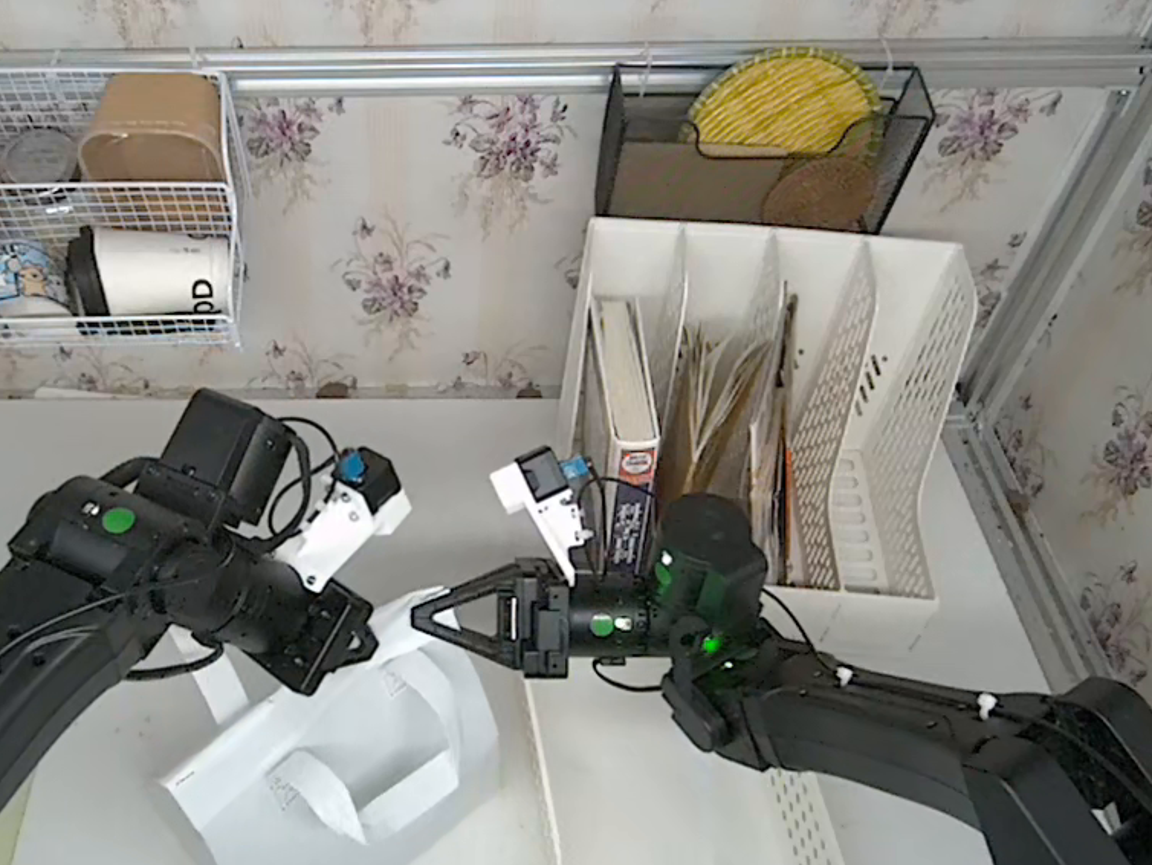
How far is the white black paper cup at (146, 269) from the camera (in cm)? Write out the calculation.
Opposite edges: (63, 269), (229, 269)
Real size ≈ 13.7 cm
Apparent size = 229 - 63 = 166 px
Focal length ≈ 1120 px
Distance = focal length * real size / apparent size = 1120 * 13.7 / 166 = 92.4 cm
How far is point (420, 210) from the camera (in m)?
1.11
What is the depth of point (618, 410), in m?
0.87
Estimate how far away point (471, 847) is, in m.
0.90
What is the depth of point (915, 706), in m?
0.57
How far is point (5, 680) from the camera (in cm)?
47.5
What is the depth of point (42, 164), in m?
0.94
